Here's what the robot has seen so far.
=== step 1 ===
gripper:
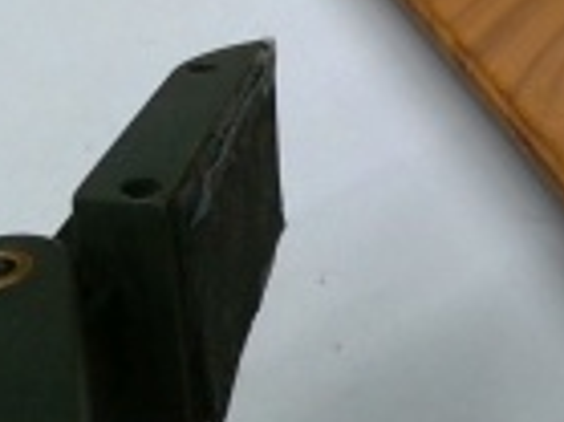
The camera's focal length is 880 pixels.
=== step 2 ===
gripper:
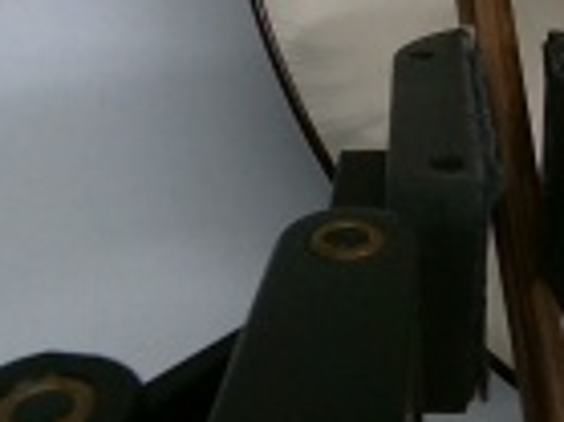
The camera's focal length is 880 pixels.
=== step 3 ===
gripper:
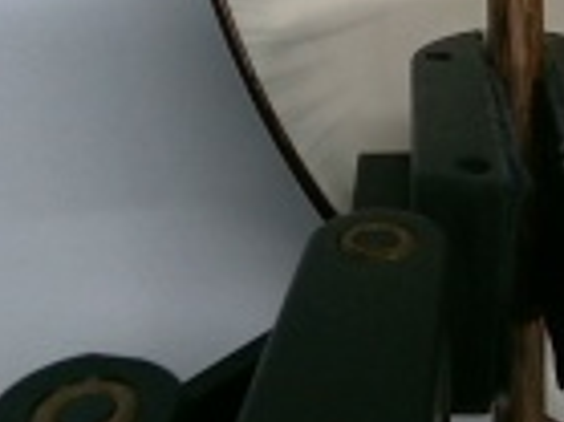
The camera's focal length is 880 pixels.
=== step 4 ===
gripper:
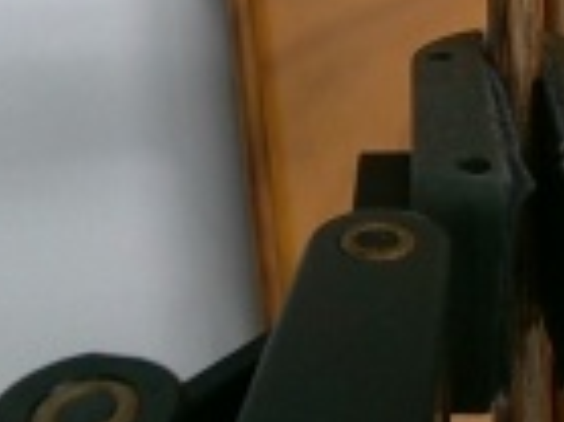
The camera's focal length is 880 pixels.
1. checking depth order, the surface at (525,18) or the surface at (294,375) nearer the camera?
The surface at (294,375)
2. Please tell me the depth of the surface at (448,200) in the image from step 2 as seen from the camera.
7.3 centimeters
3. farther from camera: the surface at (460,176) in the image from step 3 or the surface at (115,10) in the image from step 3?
The surface at (115,10) in the image from step 3
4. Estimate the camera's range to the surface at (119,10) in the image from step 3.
11.6 centimeters
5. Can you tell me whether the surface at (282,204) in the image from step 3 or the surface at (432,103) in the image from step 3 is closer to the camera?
The surface at (432,103) in the image from step 3
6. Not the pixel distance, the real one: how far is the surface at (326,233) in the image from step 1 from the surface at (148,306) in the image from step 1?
9.2 centimeters
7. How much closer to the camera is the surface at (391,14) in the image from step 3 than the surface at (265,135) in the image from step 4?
2.8 centimeters
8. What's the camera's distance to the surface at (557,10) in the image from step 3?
12.3 centimeters
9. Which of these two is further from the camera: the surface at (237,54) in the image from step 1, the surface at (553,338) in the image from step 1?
The surface at (553,338) in the image from step 1
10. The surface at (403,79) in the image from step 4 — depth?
15.4 centimeters
